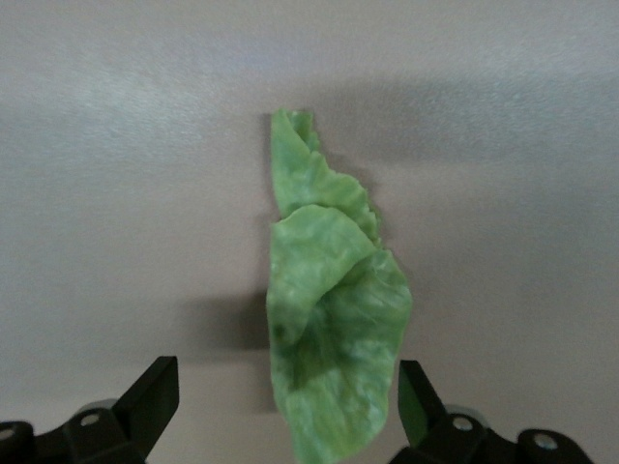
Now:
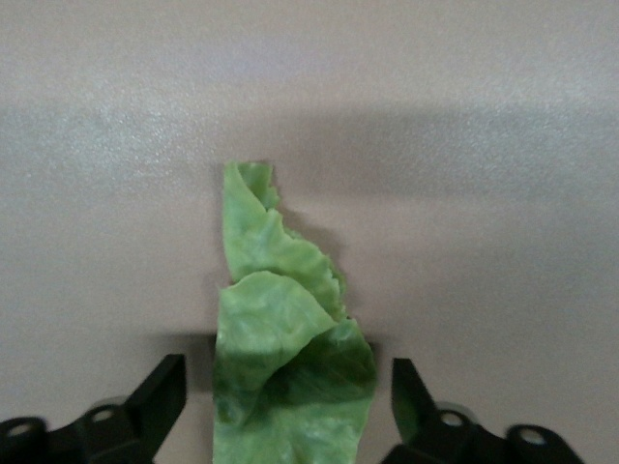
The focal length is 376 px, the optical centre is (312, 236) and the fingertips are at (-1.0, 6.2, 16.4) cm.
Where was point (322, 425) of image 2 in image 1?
[363, 347]
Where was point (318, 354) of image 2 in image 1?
[359, 280]
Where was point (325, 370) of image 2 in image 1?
[365, 295]
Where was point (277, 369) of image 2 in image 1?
[325, 291]
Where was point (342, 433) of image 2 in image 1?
[380, 354]
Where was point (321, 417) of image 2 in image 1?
[362, 339]
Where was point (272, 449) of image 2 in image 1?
[320, 366]
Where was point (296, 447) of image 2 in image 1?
[340, 364]
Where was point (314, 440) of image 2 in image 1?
[357, 359]
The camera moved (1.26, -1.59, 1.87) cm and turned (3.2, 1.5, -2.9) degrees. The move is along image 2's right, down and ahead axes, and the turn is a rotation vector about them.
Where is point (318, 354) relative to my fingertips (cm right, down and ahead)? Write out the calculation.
Match in image 1: (359, 280)
Lens distortion: small
Corrected for the turn = (359, 280) rotated by (-3.2, -1.5, 2.9) degrees = (347, 303)
Disparity in y = 303 − 354 = -51 px
Pixels from centre = 303 − 236 = 67 px
Depth = (focal length × move down − pixels from centre × move ahead) ÷ disparity = (376 × (-1.59) − 67 × 1.87) ÷ (-51) = (-597.84 − 125.29) ÷ (-51) = -723.13 ÷ (-51) = 14.2 cm
Right of the camera = (x − centre x) × depth ÷ focal length = (318 − 312) × 14.2 ÷ 376 = 0.2 cm
Down from the camera = (y − centre y) × depth ÷ focal length = (354 − 236) × 14.2 ÷ 376 = 4.5 cm
From the fingertips = (right, down, depth) − fingertips = (0.2, 4.5, 14.2) − (-1.0, 6.2, 16.4) = (1.2, -1.7, -2.2) cm
Would closing now pinch that exact spot? no
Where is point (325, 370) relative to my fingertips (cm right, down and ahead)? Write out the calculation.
Match in image 1: (365, 295)
Lens distortion: small
Corrected for the turn = (365, 295) rotated by (-3.2, -1.5, 2.9) degrees = (352, 319)
Disparity in y = 319 − 370 = -51 px
Pixels from centre = 319 − 236 = 83 px
Depth = (focal length × move down − pixels from centre × move ahead) ÷ disparity = (376 × (-1.59) − 83 × 1.87) ÷ (-51) = (-597.84 − 155.21) ÷ (-51) = -753.05 ÷ (-51) = 14.8 cm
Right of the camera = (x − centre x) × depth ÷ focal length = (325 − 312) × 14.8 ÷ 376 = 0.5 cm
Down from the camera = (y − centre y) × depth ÷ focal length = (370 − 236) × 14.8 ÷ 376 = 5.3 cm
From the fingertips = (right, down, depth) − fingertips = (0.5, 5.3, 14.8) − (-1.0, 6.2, 16.4) = (1.5, -0.9, -1.6) cm
Would closing now pinch that exact spot? maybe
